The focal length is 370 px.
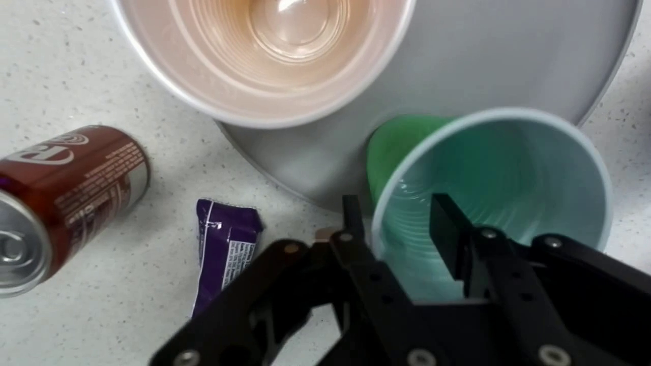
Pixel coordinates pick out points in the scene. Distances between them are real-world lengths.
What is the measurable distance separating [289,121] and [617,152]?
0.851 ft

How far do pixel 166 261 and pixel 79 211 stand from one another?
11.5 centimetres

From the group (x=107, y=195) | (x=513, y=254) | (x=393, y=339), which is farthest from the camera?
(x=107, y=195)

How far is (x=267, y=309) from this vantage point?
0.330ft

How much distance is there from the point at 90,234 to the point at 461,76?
0.228 meters

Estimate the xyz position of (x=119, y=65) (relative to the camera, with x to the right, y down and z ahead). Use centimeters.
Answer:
(-12.9, -7.0, 22.9)

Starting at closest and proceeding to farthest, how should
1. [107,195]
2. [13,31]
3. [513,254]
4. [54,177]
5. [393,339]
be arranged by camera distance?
1. [393,339]
2. [513,254]
3. [54,177]
4. [107,195]
5. [13,31]

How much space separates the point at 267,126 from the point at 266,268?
0.045 metres

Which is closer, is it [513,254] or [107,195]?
[513,254]

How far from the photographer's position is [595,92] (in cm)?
23.4

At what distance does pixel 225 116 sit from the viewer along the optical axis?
4.73 inches

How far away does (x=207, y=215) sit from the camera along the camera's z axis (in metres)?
0.251

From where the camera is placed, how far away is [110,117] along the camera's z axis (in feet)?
0.785

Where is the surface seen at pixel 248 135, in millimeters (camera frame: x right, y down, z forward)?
(-51, -28, 237)

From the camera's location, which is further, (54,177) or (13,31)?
(13,31)

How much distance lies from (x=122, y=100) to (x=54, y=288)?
0.160 m

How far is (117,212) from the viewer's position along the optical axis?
0.694 ft

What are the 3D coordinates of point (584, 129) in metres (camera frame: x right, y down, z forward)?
(0.176, -0.034, 0.256)

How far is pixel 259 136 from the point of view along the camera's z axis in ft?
0.783

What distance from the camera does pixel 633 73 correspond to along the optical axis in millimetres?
245

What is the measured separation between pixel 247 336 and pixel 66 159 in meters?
0.156

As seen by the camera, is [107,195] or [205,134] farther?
[205,134]

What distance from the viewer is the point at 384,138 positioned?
0.216m
